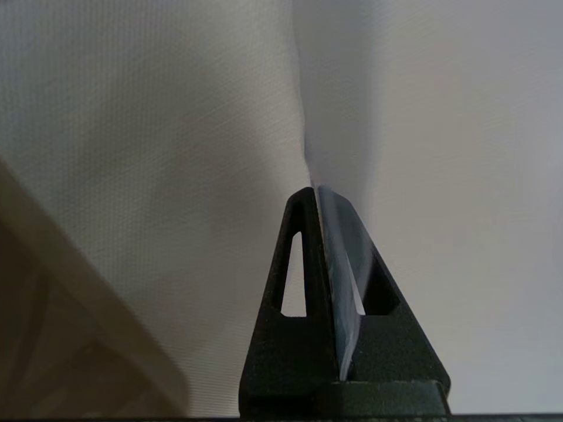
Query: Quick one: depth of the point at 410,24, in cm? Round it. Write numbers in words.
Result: Twenty centimetres.
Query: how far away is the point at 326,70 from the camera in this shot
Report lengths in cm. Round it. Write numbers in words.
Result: Nineteen centimetres.
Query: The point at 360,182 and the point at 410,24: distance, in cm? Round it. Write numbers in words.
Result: Nine centimetres.
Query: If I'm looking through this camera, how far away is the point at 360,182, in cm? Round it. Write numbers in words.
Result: Twenty-one centimetres.
